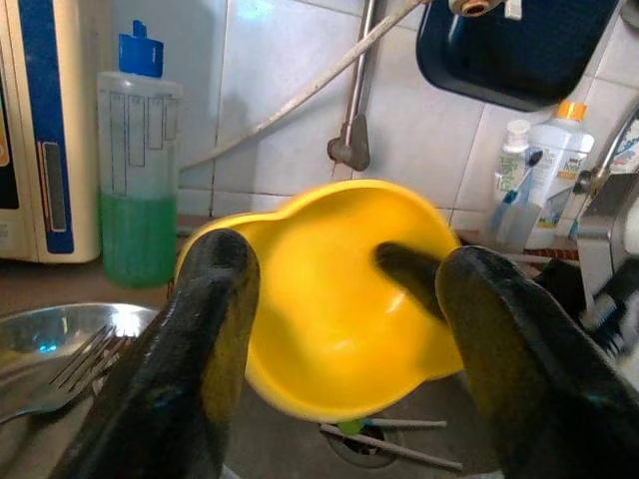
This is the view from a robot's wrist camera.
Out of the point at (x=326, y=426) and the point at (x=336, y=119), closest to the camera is the point at (x=326, y=426).
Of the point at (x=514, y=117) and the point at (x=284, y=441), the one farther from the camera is the point at (x=514, y=117).
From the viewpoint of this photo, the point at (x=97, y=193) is 32.5 cm away.
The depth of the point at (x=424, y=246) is 20.6 cm.
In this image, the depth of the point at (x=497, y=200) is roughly 59.1 cm.
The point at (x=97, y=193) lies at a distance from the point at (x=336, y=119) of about 32.5 cm.
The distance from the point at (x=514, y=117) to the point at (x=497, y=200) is 15.2 cm.
